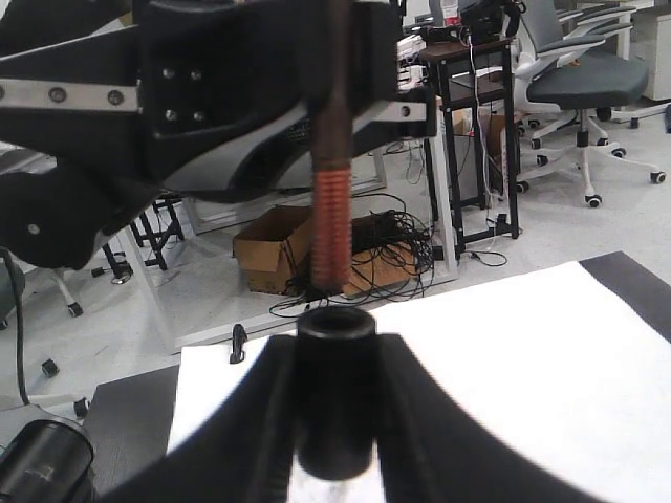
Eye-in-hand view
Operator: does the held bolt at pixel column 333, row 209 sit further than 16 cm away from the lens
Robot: No.
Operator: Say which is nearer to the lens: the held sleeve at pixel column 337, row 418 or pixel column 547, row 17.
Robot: held sleeve at pixel column 337, row 418
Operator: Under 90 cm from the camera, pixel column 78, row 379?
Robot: No.
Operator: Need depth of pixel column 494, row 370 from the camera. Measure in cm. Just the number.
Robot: 61.8
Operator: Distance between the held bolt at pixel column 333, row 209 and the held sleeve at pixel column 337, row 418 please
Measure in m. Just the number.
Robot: 0.043
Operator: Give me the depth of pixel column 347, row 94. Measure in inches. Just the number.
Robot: 4.2
